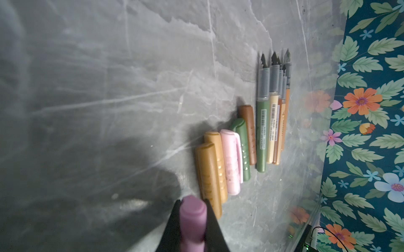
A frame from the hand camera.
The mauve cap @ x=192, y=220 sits 2.6 centimetres from the gripper's fingertips.
